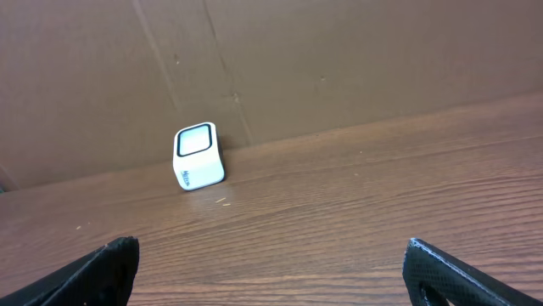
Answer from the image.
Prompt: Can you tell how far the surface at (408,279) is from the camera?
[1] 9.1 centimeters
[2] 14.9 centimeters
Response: [1]

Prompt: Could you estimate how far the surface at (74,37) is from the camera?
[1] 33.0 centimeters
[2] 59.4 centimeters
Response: [2]

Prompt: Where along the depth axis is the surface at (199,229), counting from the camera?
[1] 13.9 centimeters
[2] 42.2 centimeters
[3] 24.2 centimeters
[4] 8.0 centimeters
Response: [2]

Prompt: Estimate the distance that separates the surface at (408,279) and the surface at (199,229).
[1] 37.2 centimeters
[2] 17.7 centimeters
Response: [1]

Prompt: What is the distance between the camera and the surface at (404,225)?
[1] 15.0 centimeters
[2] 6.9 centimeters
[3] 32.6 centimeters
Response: [3]

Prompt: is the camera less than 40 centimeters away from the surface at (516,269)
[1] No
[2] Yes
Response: [2]

